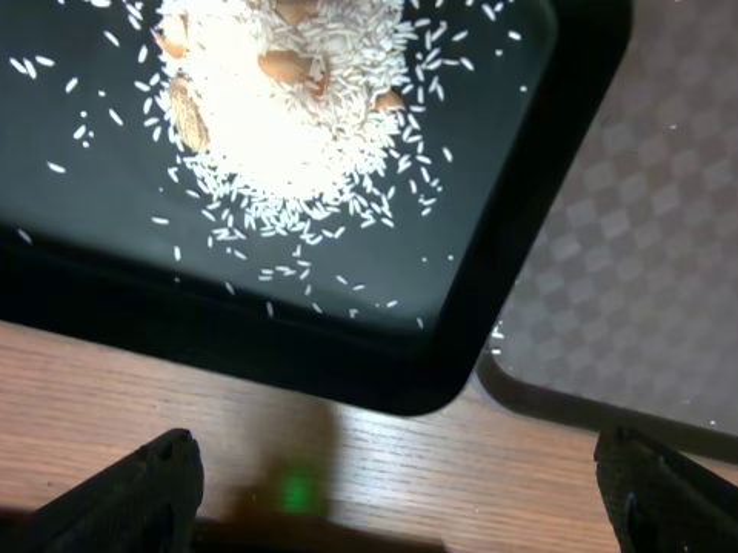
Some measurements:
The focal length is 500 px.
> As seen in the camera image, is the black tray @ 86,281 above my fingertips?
yes
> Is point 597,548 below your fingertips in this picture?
yes
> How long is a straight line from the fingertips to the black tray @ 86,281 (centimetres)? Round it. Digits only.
18
